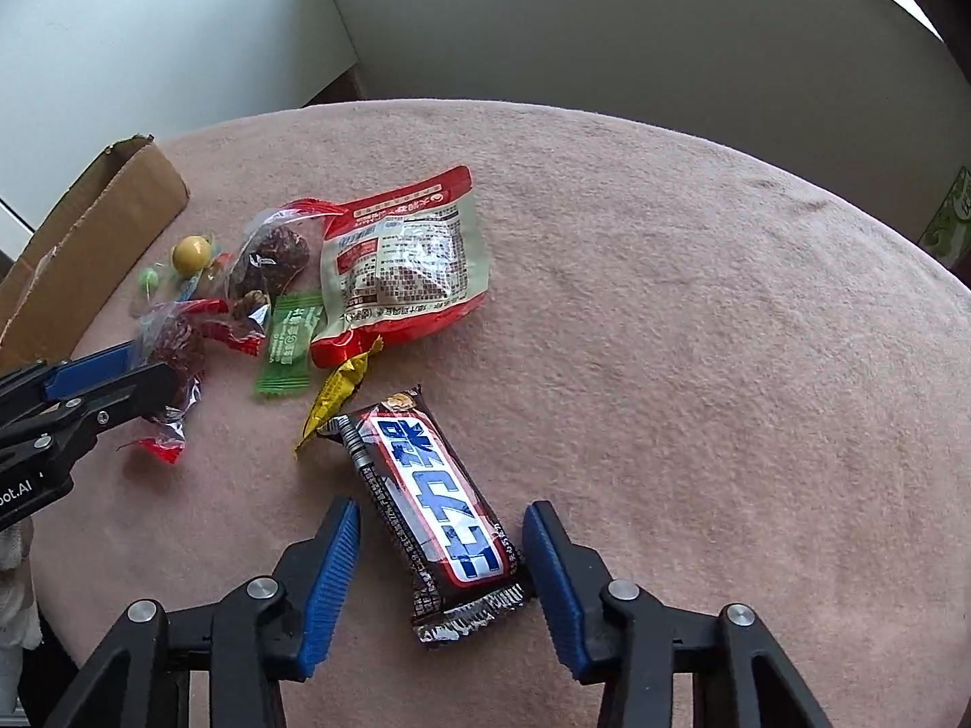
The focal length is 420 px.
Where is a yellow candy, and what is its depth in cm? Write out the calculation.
Pixel: (345, 380)
Edges: (303, 427), (381, 340)
Span in the image = √((381 - 303)² + (427 - 340)²) = 117 px
True span ≈ 4.3 cm
Depth = focal length × true span / span in the image = 420 × 4.3 / 117 = 15.4 cm
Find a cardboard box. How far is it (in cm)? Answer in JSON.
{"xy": [131, 193], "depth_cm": 20.6}
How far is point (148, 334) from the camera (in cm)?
15.3
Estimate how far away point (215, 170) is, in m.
0.264
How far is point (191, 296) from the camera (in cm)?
17.2
